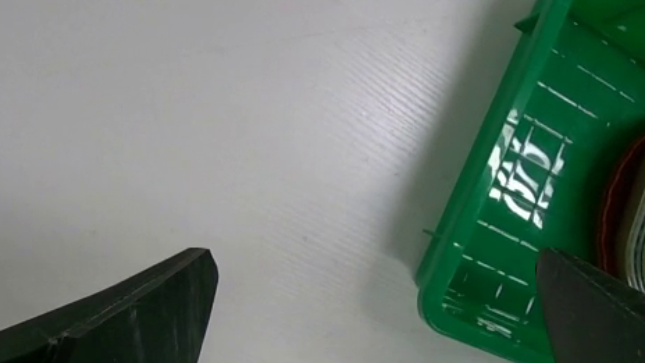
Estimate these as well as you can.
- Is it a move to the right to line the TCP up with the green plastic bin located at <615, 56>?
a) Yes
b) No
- a
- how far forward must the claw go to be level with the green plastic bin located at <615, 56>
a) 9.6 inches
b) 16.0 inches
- a
